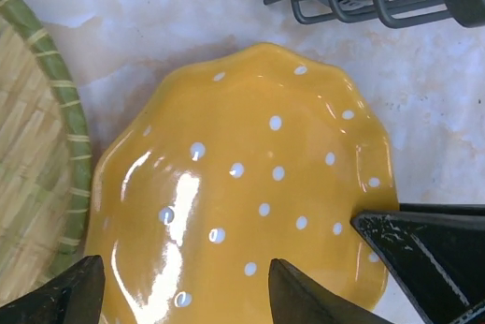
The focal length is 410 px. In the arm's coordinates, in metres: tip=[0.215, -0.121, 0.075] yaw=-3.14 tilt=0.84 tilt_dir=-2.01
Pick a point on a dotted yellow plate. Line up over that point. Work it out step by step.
Dotted yellow plate: pixel (241, 170)
Where the gripper would land: (138, 245)
Error right in the image ~ 0.056 m
Error up in the image ~ 0.035 m
Image right, in the arm's axes = (cos(yaw), sin(yaw)) = (cos(-3.14), sin(-3.14)) = (-1.000, -0.002)
Image up, in the arm's axes = (-sin(yaw), cos(yaw)) = (0.002, -1.000)
Move = error right * image right + error up * image up = 0.056 * (-1.000, -0.002) + 0.035 * (0.002, -1.000) = (-0.056, -0.035) m
New position = tip + move = (0.215, -0.121) + (-0.056, -0.035) = (0.159, -0.156) m
Length of the move = sqrt((-0.056)**2 + (-0.035)**2) = 0.066 m
Lined up to begin with (within 0.02 m)? 0.066 >= 0.02, so no
